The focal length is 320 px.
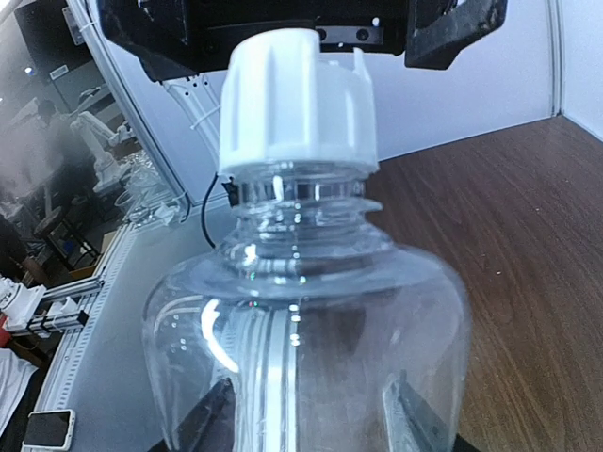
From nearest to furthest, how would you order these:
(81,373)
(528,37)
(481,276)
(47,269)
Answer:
1. (481,276)
2. (81,373)
3. (528,37)
4. (47,269)

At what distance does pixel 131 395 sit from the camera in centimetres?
40.2

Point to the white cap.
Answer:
[297,99]

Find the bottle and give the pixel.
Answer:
(301,320)

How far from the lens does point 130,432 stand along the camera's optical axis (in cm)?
34.8

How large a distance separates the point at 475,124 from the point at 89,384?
38.94 inches

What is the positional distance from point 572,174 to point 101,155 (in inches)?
59.84

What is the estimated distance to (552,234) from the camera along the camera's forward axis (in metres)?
0.377

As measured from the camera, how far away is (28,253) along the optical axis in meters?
2.313

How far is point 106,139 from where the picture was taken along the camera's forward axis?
3.581 ft

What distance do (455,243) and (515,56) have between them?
519 mm

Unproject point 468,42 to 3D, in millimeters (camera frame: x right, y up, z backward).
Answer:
(43, 47, -67)

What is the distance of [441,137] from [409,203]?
0.874 ft

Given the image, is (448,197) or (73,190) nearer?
(448,197)

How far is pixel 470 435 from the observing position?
243 millimetres

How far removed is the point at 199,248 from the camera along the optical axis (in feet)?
2.102

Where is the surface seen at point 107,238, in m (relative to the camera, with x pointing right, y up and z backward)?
(-1.112, -0.082, -1.557)

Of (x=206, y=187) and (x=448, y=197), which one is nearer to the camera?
(x=448, y=197)

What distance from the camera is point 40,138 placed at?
7.912 ft
